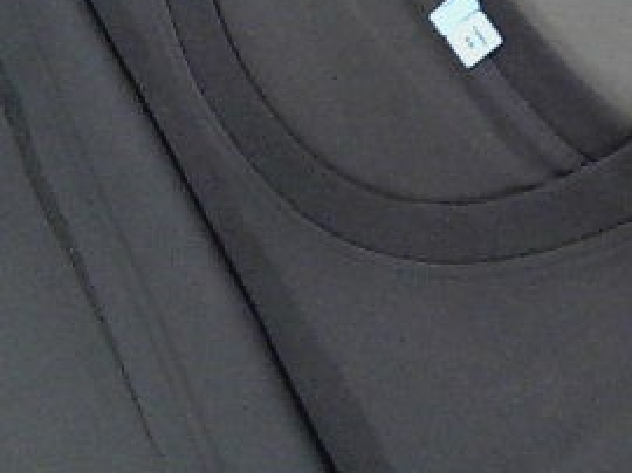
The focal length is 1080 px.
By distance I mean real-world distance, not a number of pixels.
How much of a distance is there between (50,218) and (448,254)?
0.468 ft

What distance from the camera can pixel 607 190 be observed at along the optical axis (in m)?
0.273

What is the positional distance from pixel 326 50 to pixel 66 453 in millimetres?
166

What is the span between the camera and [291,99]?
0.321 meters

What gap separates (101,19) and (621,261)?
185 mm

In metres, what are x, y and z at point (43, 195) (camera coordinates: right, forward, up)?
(-0.088, 0.374, 0.014)

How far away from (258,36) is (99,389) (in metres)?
0.130

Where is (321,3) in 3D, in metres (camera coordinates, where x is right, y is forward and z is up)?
(0.001, 0.312, 0.067)

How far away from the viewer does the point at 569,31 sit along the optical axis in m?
0.275

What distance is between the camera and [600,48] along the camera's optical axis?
271 millimetres

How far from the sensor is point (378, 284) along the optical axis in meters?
0.314

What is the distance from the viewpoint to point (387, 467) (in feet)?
1.055

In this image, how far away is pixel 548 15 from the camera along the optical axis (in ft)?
0.909

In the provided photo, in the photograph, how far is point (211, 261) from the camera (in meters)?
0.342

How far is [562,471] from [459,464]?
0.030 m

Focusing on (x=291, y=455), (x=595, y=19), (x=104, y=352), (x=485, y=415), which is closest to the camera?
(x=595, y=19)

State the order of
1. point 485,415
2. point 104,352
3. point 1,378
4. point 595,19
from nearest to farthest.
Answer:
point 595,19, point 485,415, point 104,352, point 1,378

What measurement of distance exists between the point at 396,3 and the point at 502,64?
3.6 cm

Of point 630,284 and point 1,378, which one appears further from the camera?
point 1,378

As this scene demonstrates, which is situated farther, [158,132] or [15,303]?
[15,303]

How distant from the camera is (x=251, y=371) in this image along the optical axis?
0.340 m

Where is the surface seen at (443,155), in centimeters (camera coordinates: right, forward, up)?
(3.5, 29.9, 2.2)

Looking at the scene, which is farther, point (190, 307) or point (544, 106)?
point (190, 307)
